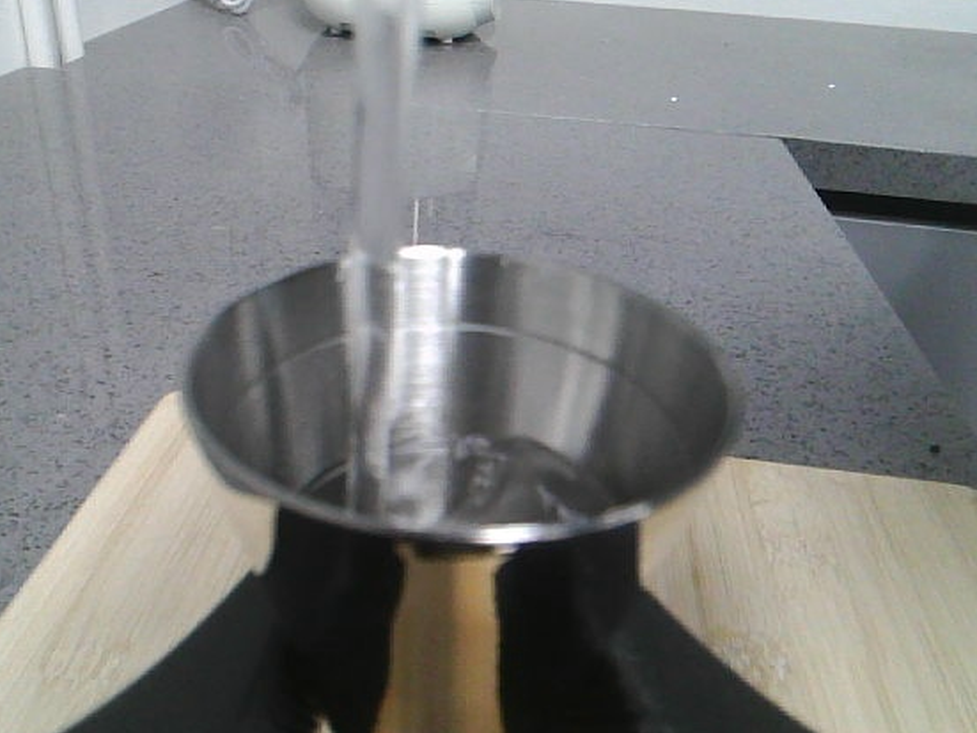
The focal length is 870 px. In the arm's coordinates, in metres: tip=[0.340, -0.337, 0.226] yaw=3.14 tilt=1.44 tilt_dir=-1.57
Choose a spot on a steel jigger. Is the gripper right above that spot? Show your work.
Steel jigger: pixel (465, 396)
Spot straight below the gripper: (435, 566)
Offset right in the picture ≈ 0.003 m
Offset up in the picture ≈ -0.006 m (as if seen from straight overhead; perspective puts the point's pixel above the landing spot)
Picture right, in the arm's axes = (cos(yaw), sin(yaw)) = (cos(3.14), sin(3.14)) = (-1.000, 0.002)
Picture up, in the arm's axes = (-sin(yaw), cos(yaw)) = (-0.002, -1.000)
Move = offset right × picture right + offset up × picture up = 0.003 × (-1.000, 0.002) + (-0.006) × (-0.002, -1.000) = (-0.003, 0.006) m
Goal = tip + move = (0.340, -0.337) + (-0.003, 0.006) = (0.337, -0.331) m
Distance to move = √((-0.003)² + 0.006²) = 0.007 m
Lined up (within 0.02 m)? 0.007 < 0.02, so yes
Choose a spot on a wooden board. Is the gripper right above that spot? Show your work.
Wooden board: pixel (828, 586)
Spot straight below the gripper: (435, 566)
Offset right in the picture ≈ 0.112 m
Offset up in the picture ≈ 0.094 m (as if seen from straight overhead; perspective puts the point's pixel below the landing spot)
Picture right, in the arm's axes = (cos(yaw), sin(yaw)) = (cos(3.14), sin(3.14)) = (-1.000, 0.002)
Picture up, in the arm's axes = (-sin(yaw), cos(yaw)) = (-0.002, -1.000)
Move = offset right × picture right + offset up × picture up = 0.112 × (-1.000, 0.002) + 0.094 × (-0.002, -1.000) = (-0.112, -0.094) m
Goal = tip + move = (0.340, -0.337) + (-0.112, -0.094) = (0.228, -0.431) m
Distance to move = √((-0.112)² + (-0.094)²) = 0.146 m
Lined up (within 0.02 m)? 0.146 ≥ 0.02, so no
